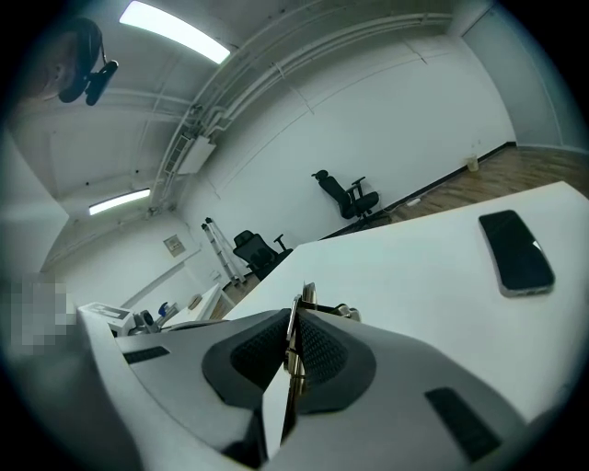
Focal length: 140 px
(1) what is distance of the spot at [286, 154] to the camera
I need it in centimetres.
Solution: 212.7 centimetres
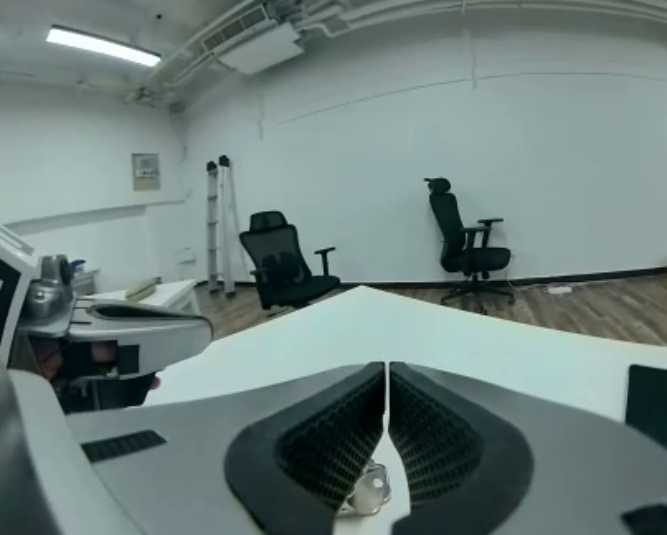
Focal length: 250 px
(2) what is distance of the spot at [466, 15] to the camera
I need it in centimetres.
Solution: 148.3 centimetres
